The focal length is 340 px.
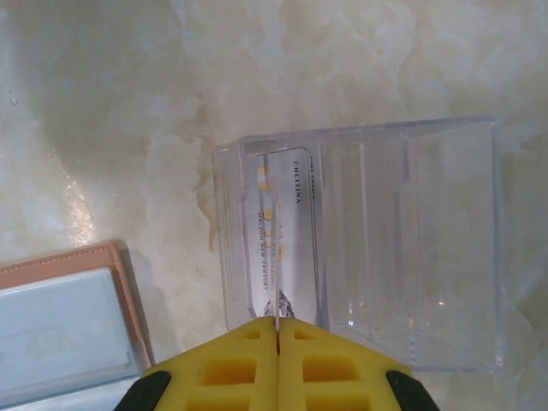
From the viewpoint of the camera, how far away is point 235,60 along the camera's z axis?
0.603 ft

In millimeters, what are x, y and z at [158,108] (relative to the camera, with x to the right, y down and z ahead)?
(-63, -55, 184)

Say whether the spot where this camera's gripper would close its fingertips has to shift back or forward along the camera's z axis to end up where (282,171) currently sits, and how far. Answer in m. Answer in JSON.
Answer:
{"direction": "forward", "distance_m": 0.056}

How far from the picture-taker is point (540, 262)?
7.77 inches

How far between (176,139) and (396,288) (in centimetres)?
15.1

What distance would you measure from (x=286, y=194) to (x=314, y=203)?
15mm

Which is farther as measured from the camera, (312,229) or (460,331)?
(460,331)

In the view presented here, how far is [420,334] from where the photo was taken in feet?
0.65

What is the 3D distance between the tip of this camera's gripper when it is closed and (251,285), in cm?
8.2

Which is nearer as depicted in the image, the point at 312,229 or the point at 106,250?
the point at 312,229

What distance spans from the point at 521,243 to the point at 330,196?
11.7 cm

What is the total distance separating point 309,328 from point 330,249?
0.11 metres

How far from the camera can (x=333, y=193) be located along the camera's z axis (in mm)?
190

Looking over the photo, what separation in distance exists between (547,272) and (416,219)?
87 mm

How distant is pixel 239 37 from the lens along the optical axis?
0.600 feet

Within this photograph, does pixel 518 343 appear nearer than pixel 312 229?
No

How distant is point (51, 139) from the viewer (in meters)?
0.18

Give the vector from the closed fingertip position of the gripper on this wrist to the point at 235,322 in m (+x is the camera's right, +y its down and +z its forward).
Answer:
(-0.023, 0.030, 0.100)

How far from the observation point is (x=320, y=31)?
184 mm

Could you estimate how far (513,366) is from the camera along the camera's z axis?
201 millimetres

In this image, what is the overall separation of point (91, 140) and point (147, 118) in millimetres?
34

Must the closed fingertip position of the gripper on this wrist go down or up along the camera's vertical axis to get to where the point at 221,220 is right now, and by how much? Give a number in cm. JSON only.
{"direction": "up", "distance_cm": 2.9}

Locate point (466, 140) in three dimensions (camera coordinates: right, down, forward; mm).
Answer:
(110, -39, 191)

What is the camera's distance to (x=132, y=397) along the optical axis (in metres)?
0.06

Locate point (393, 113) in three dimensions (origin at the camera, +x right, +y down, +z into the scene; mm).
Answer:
(67, -54, 189)
